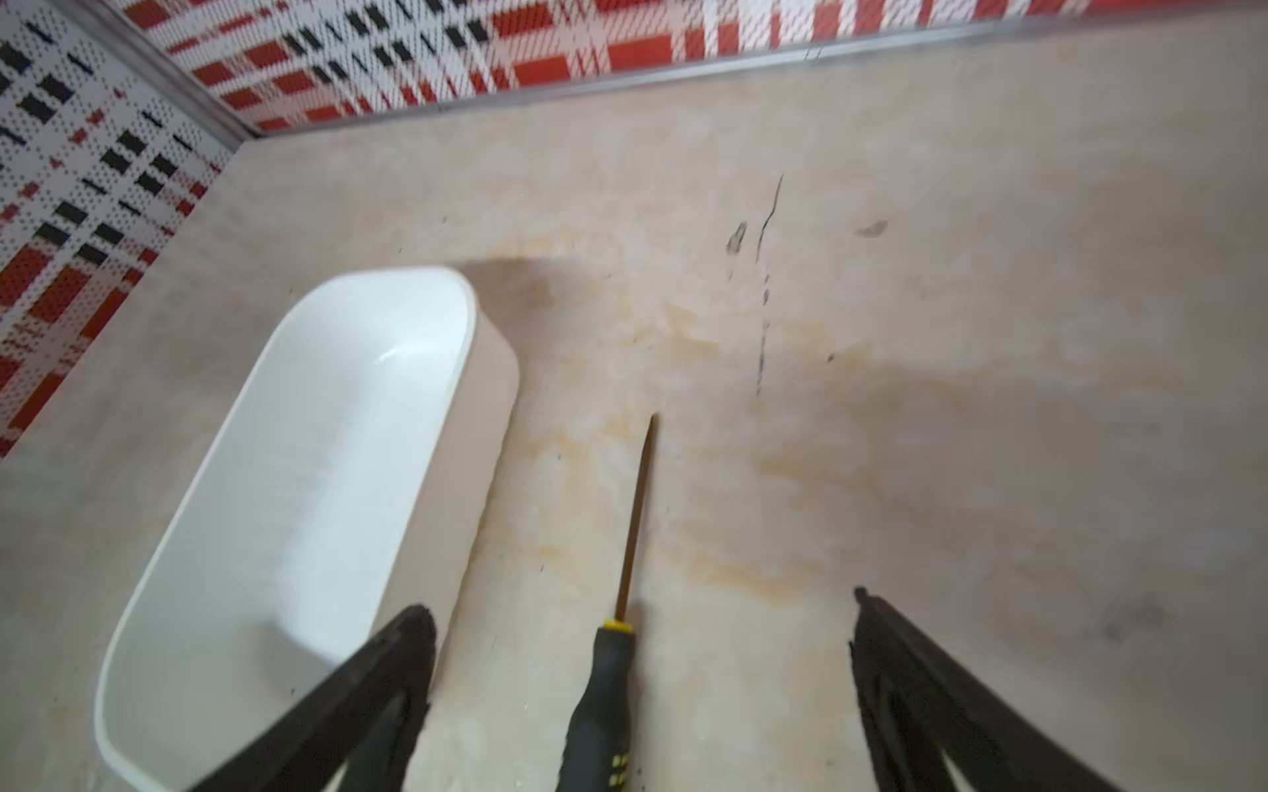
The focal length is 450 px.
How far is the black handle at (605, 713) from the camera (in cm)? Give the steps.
Actual size ≈ 2.3 cm
Opposite edges: (575, 707), (629, 718)
Apparent size = √((629 - 575)² + (718 - 707)²) = 55 px
Depth = focal length × actual size / apparent size = 450 × 2.3 / 55 = 18.8 cm
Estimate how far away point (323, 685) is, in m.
0.074
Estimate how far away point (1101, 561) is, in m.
0.164
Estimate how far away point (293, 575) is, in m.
0.285
